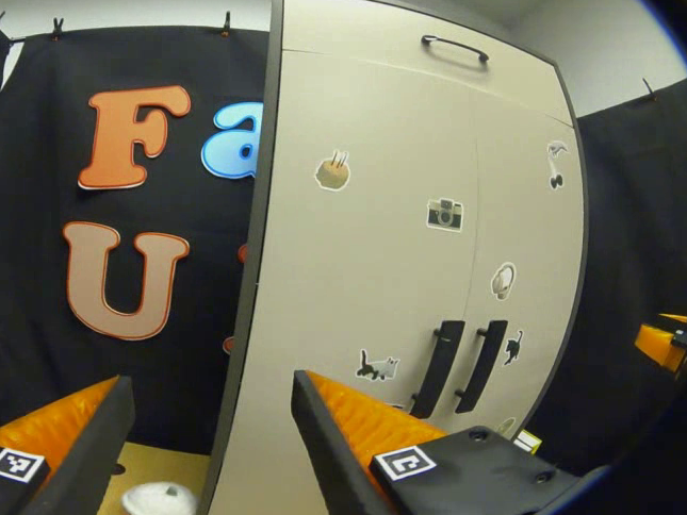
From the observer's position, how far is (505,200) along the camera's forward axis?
0.364 metres

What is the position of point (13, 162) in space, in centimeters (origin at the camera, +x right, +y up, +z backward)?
(-66.5, 22.1, -42.8)

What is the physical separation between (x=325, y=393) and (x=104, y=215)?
0.630 m

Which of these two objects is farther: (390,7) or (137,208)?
(137,208)

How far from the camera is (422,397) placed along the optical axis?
335 mm

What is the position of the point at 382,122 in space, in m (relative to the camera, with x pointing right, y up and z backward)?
(0.048, 0.145, -0.315)

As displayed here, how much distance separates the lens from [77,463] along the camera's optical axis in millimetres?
59

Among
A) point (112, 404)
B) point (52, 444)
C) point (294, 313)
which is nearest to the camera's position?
point (52, 444)

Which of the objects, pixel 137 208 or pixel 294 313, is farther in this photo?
pixel 137 208

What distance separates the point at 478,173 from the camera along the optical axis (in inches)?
13.83

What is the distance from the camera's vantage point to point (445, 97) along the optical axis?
339mm

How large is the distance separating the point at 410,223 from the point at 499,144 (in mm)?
173

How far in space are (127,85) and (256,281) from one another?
61.0 centimetres

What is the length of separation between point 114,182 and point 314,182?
1.578ft

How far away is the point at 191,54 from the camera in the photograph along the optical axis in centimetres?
56.7

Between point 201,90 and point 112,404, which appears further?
point 201,90

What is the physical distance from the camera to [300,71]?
0.945 feet

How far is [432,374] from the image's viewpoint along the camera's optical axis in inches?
13.16

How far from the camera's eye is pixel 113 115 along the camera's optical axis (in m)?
0.517

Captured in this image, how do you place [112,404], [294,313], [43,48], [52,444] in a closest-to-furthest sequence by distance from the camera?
1. [52,444]
2. [112,404]
3. [294,313]
4. [43,48]

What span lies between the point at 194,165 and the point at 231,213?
0.434 ft

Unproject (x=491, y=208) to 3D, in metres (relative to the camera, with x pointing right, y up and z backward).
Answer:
(0.172, 0.055, -0.358)

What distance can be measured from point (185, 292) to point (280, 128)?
1.542 ft
